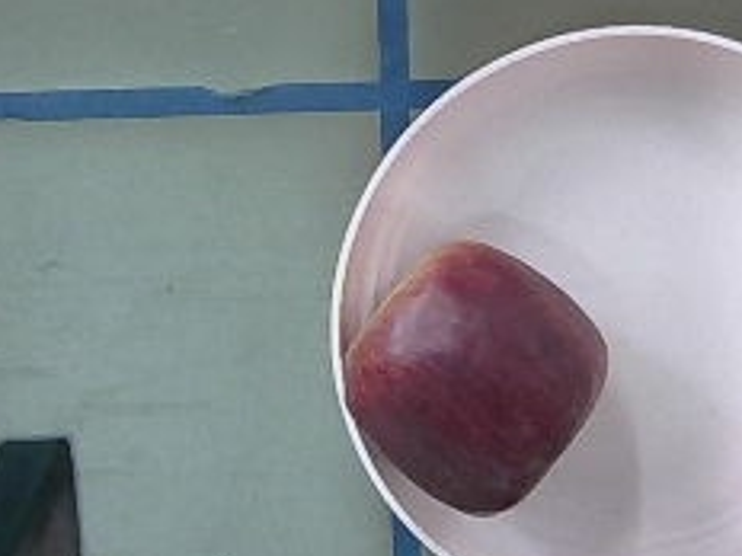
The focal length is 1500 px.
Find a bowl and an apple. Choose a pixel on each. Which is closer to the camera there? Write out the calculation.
Bowl: at (714, 206), depth ≈ 50.3 cm
Apple: at (471, 375), depth ≈ 43.3 cm
Comparison: 43.3 < 50.3
Answer: apple
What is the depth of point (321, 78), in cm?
50.4
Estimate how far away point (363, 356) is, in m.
0.448
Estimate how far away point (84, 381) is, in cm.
51.2
